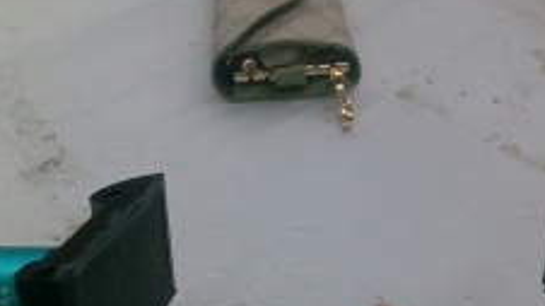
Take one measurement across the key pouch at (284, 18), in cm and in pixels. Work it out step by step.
True span: about 5.6 cm
Edges: (215, 18), (343, 18)
Span in the image = 343 - 215 = 128 px
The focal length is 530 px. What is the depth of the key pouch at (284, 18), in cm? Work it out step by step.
Depth = focal length * true span / span in the image = 530 * 5.6 / 128 = 23.2 cm
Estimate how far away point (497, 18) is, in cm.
27.6
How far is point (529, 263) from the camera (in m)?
0.168
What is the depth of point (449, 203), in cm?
18.5
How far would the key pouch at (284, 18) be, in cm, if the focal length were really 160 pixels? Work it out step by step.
Depth = focal length * true span / span in the image = 160 * 5.6 / 128 = 7.0 cm
